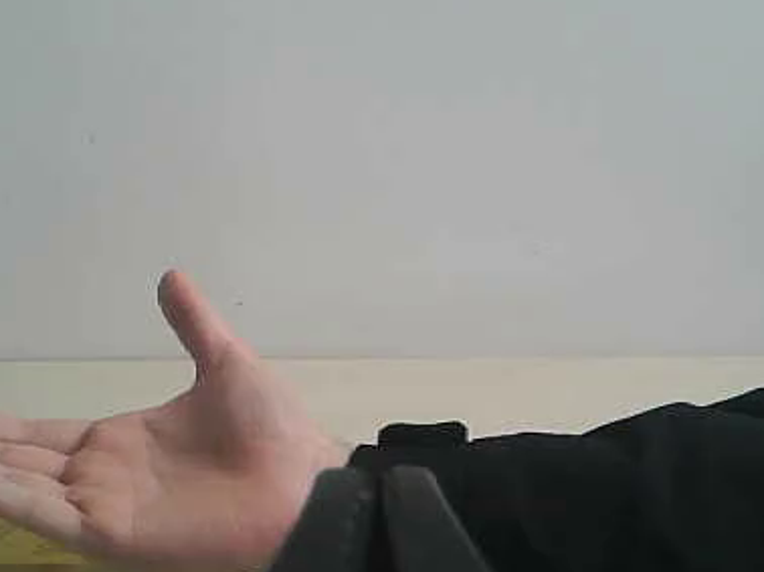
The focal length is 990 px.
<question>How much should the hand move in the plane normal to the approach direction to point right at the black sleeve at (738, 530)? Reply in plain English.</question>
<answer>It's 10.8 cm right and 9.8 cm down in the gripper's frame.</answer>
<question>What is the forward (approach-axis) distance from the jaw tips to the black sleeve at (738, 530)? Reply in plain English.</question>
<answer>Roughly 13.9 cm.</answer>
